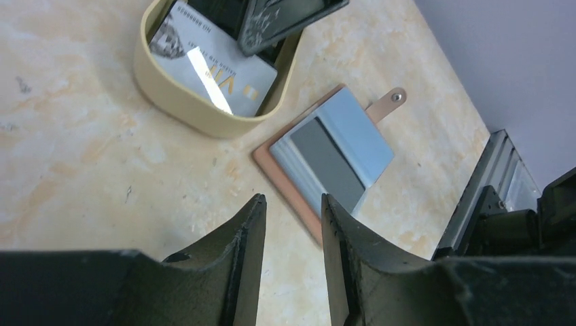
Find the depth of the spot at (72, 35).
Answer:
0.186m
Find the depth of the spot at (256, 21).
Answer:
0.194m
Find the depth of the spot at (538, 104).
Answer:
0.562m
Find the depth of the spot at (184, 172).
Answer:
0.202m
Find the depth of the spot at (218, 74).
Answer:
0.222m
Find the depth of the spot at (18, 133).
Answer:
0.156m
